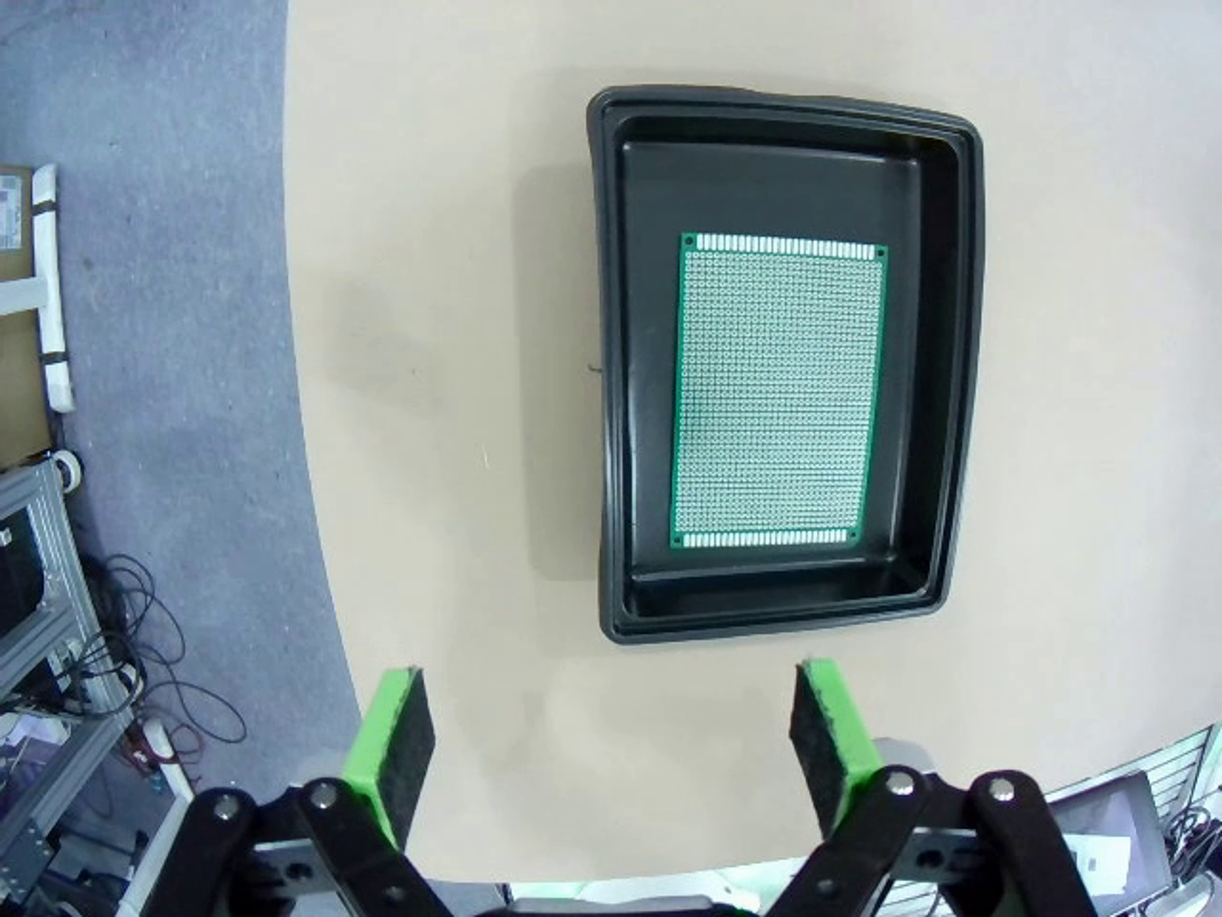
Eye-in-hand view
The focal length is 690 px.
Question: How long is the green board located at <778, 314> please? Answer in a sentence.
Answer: End to end, the green board located at <778, 314> spans about 119 millimetres.

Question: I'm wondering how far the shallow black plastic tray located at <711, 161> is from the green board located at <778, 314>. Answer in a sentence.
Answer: A string stretched from the green board located at <778, 314> to the shallow black plastic tray located at <711, 161> would measure 60 millimetres.

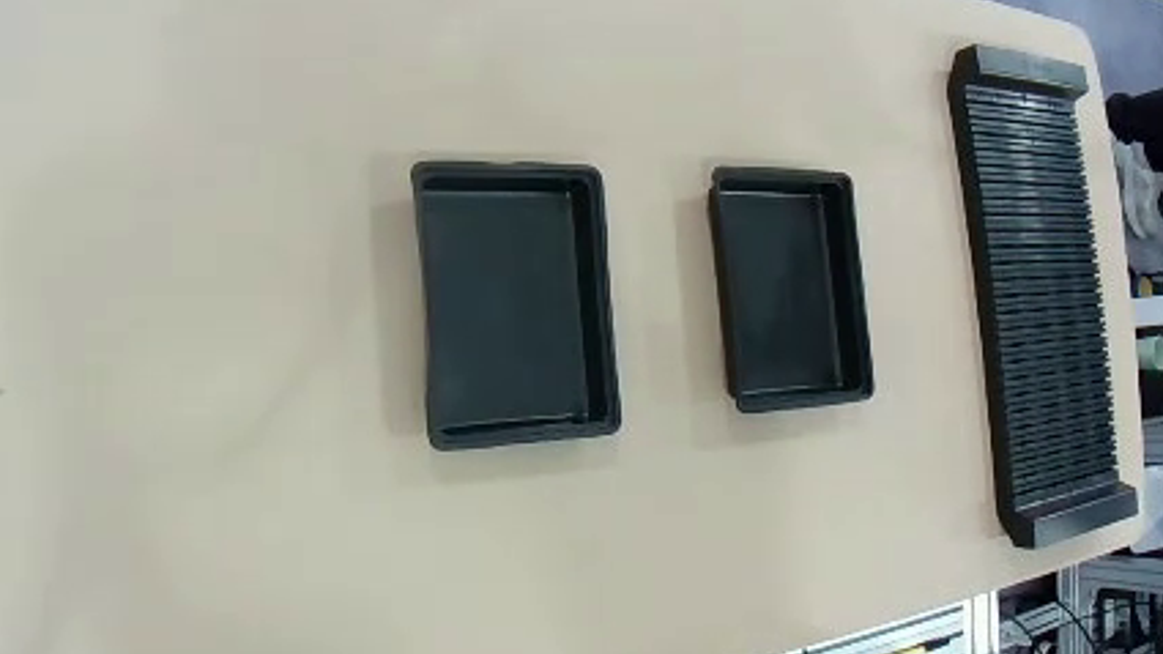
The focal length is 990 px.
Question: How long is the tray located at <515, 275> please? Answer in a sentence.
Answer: End to end, the tray located at <515, 275> spans about 189 millimetres.

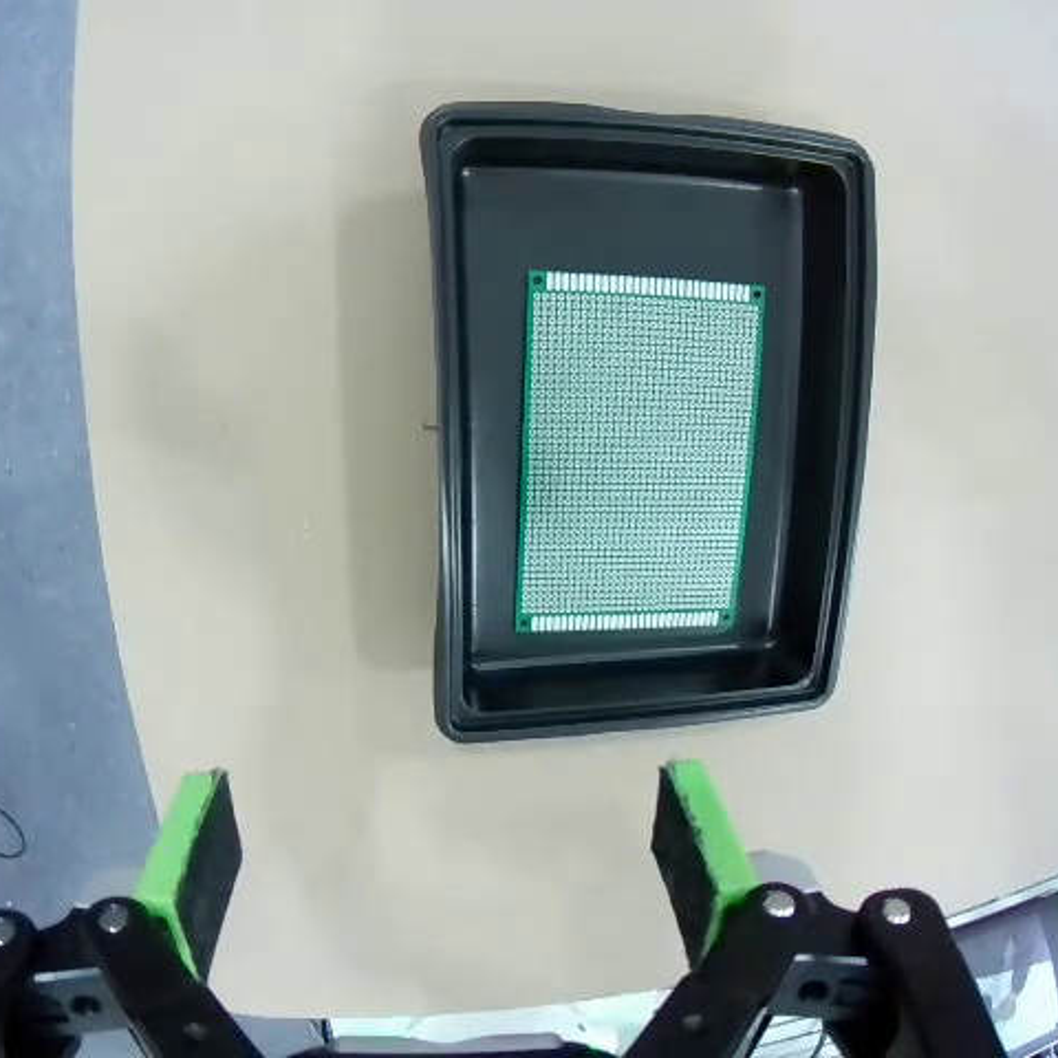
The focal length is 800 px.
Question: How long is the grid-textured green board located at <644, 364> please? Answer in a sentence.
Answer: End to end, the grid-textured green board located at <644, 364> spans about 119 millimetres.

